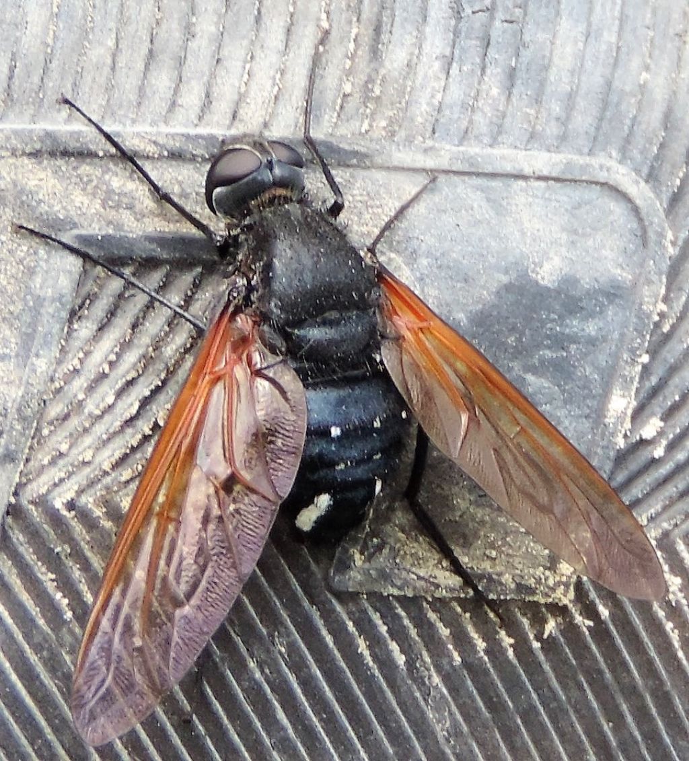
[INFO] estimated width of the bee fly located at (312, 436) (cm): 3
